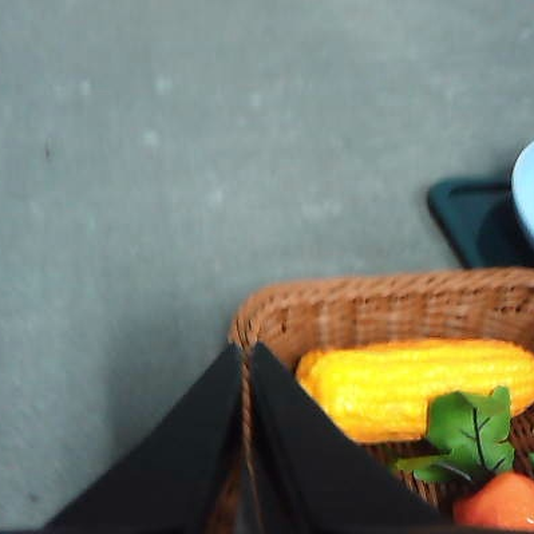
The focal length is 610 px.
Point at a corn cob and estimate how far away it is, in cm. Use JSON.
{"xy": [375, 390], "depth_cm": 28.2}
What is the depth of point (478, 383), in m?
0.296
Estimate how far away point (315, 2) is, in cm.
68.9
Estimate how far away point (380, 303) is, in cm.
32.1
